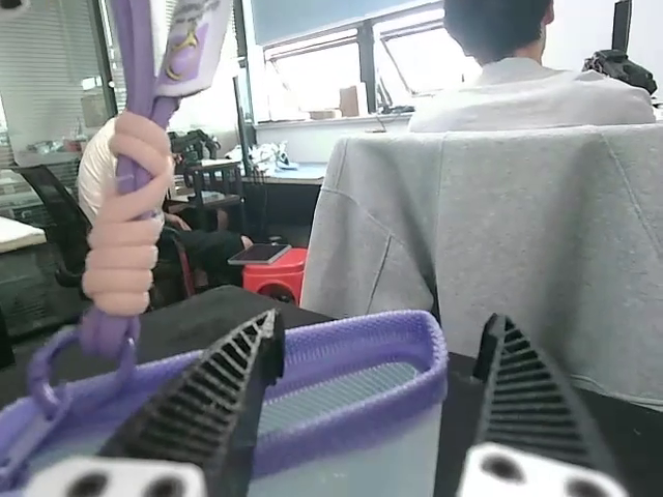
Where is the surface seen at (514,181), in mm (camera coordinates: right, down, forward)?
(231, -75, 578)

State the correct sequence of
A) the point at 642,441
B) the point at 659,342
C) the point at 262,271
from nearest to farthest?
the point at 642,441, the point at 659,342, the point at 262,271

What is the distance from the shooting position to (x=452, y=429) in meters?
0.398

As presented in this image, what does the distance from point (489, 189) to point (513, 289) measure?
0.129m

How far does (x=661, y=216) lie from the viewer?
19.80 inches

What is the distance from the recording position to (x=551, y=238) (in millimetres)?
565

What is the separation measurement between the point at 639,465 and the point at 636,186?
0.304 meters

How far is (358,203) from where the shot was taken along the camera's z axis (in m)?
0.653

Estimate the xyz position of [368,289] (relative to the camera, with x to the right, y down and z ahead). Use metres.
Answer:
(0.060, 0.066, 0.660)

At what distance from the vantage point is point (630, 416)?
38.6 cm

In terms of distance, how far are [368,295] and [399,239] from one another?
0.296 feet

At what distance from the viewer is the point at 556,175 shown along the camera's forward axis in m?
0.553

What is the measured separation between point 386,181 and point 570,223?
9.37 inches

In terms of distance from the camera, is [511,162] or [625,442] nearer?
[625,442]

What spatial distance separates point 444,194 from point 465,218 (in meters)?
0.043

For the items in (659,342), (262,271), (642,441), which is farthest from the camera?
(262,271)

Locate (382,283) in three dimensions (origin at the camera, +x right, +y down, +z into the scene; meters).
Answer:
(0.080, 0.056, 0.655)

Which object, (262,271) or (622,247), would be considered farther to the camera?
(262,271)

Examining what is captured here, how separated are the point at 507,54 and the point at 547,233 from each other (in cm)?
33.4

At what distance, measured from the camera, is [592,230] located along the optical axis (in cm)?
54.1

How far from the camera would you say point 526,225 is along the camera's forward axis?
22.70 inches

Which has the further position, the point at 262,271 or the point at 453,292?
the point at 262,271

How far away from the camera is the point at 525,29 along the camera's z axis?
2.376 feet
